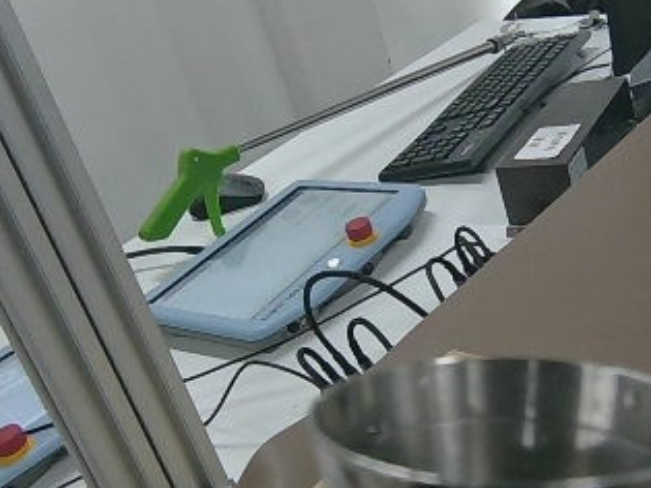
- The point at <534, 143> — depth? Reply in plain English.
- Somewhere near 100.9 cm.
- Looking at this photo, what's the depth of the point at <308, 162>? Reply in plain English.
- The depth is 136.5 cm.
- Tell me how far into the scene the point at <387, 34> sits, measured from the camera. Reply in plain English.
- Roughly 242.0 cm from the viewpoint.
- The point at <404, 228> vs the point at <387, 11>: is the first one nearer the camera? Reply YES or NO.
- YES
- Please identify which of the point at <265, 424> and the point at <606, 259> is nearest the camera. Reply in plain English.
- The point at <606, 259> is closest.
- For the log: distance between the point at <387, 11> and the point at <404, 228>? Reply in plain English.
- Best guess: 149.2 cm.
